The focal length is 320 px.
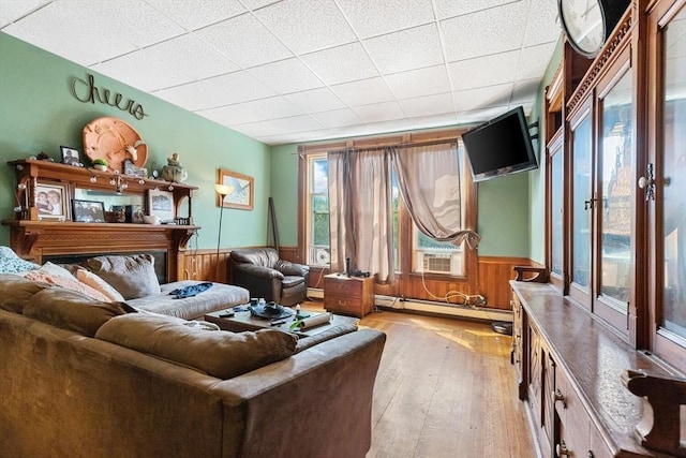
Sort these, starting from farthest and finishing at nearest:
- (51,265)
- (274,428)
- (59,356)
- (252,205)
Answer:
(252,205) → (51,265) → (59,356) → (274,428)

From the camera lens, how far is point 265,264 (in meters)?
4.95

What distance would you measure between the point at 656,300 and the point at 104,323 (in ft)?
6.31

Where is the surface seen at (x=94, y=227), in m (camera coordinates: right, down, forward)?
(-2.34, -0.01, 3.03)

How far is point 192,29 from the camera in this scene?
2434 millimetres

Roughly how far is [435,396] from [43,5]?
12.9ft

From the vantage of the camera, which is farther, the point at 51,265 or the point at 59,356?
the point at 51,265

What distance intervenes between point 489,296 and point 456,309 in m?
0.47

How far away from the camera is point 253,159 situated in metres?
5.34

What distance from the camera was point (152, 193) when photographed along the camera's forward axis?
12.0 feet

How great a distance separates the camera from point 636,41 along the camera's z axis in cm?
114

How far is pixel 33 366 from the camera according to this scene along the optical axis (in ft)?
4.22

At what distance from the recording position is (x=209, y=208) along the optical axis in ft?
14.7

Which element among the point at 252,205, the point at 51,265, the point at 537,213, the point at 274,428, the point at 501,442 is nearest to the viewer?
the point at 274,428

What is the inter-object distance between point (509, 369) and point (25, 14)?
470 cm

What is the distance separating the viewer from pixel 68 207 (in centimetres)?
292

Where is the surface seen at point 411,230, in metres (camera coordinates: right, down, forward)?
(1.01, 0.02, 4.74)

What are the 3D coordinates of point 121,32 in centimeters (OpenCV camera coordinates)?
(-172, -152, 249)

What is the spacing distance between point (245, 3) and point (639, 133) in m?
2.29

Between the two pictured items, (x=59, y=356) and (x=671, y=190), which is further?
(x=59, y=356)

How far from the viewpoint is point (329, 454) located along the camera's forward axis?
1.17 m

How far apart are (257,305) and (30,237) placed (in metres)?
1.92

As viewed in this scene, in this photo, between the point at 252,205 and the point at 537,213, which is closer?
the point at 537,213
